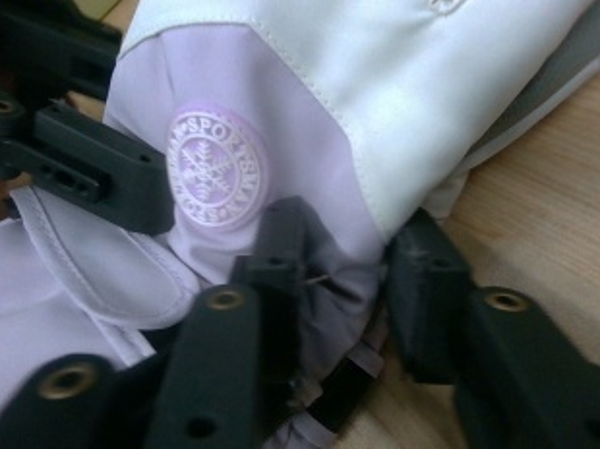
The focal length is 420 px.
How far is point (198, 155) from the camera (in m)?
0.092
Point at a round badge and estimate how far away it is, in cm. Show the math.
Pixel: (213, 155)
Opposite edges: (210, 109), (222, 224)
Size in the image = √((222 − 210)² + (224 − 109)²) = 116 px
True size ≈ 2.6 cm
Distance from the camera = focal length × true size ÷ size in the image = 420 × 2.6 ÷ 116 = 9.4 cm
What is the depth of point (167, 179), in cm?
9.9
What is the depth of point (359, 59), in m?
0.084
